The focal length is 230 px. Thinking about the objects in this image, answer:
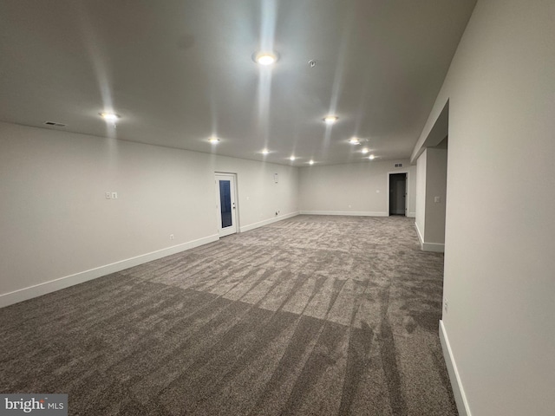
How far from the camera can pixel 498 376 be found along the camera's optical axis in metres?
1.01

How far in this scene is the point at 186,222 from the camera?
226 inches

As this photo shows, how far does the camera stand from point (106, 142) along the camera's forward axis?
13.7 ft

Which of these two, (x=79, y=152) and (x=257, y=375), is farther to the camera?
(x=79, y=152)

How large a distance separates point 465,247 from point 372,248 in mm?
3919

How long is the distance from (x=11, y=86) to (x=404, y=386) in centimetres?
419

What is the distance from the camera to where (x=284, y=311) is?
271 cm

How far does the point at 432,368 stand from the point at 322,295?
142 centimetres

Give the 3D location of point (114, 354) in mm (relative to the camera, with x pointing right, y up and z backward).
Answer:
(-1534, -1371, -2113)

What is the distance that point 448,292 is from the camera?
1.95 meters

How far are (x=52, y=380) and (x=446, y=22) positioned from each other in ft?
12.8

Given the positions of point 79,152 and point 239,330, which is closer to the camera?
point 239,330

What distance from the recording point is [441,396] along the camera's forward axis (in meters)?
1.58

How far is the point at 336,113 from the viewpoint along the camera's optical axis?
3.17 m

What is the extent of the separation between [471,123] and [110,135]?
5.00m

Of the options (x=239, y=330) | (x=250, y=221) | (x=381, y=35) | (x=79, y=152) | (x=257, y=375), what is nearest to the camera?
(x=381, y=35)

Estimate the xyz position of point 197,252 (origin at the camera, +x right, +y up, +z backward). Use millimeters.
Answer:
(-1920, -1069, -5391)

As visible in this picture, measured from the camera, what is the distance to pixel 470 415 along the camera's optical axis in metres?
1.31

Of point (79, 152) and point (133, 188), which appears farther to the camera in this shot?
point (133, 188)

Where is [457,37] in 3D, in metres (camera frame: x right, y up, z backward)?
(1.25, 1.18, -1.56)

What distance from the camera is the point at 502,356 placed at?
975 millimetres

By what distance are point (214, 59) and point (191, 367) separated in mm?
2542

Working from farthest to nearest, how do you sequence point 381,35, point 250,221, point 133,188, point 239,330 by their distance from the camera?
1. point 250,221
2. point 133,188
3. point 239,330
4. point 381,35
